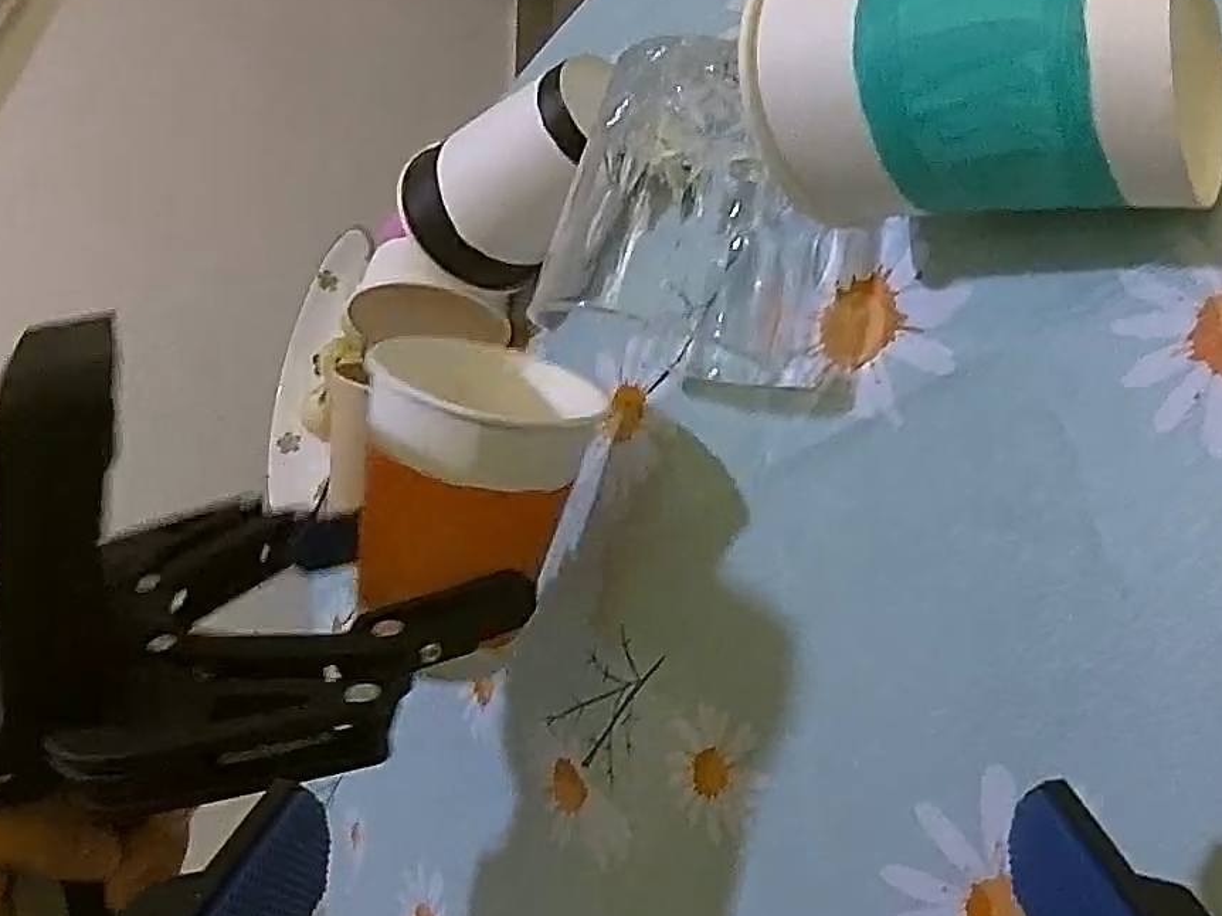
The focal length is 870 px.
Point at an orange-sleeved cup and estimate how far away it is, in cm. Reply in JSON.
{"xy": [477, 431], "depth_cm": 21.9}
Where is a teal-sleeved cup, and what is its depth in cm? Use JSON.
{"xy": [997, 73], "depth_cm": 13.3}
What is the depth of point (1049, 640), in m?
0.17
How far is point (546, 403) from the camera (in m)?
0.25
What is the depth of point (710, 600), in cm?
25.9
